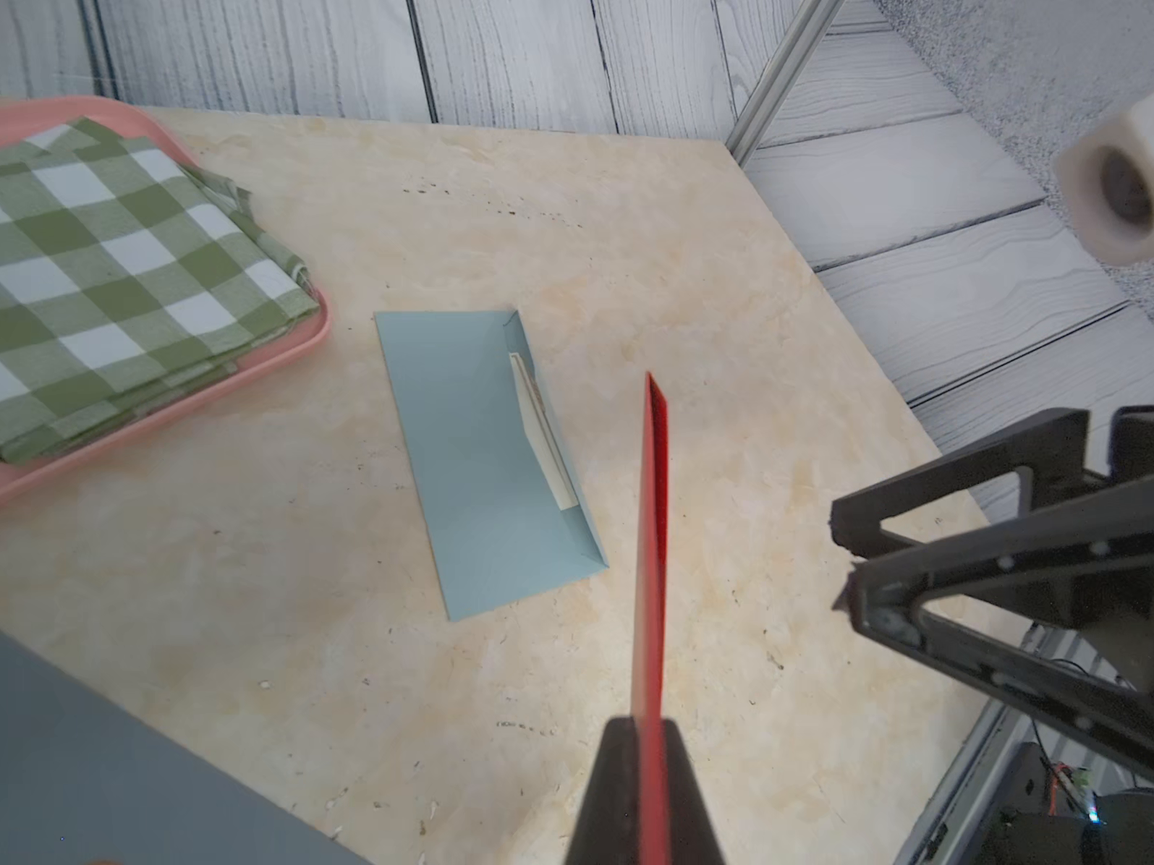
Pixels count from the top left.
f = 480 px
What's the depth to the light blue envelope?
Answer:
Roughly 13.0 inches.
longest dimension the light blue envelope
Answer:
That's around 8.4 inches.
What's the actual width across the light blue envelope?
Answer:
Just about 4.2 inches.
